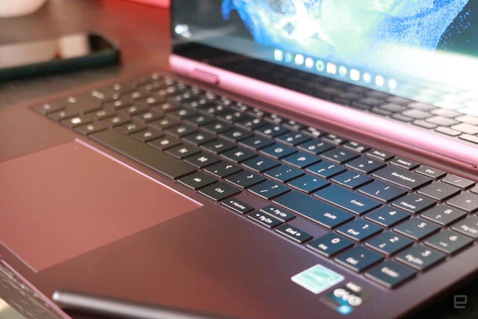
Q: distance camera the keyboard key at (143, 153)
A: about 535 mm
